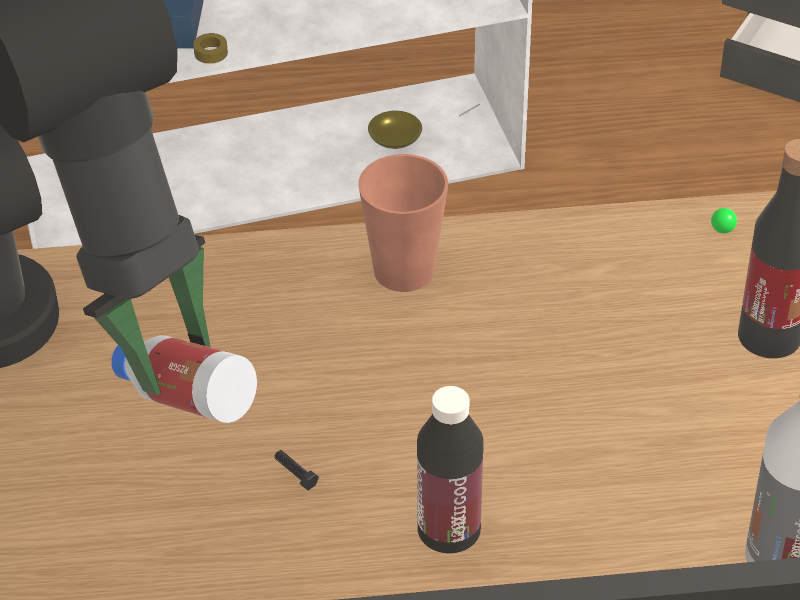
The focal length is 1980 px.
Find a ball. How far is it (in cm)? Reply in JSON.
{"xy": [724, 220], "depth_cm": 196.0}
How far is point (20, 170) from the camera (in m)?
1.75
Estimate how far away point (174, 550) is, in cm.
170.3
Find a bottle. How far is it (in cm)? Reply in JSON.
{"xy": [449, 474], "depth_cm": 162.4}
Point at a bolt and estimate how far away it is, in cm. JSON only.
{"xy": [297, 470], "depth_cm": 175.0}
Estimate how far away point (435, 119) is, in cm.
342.1
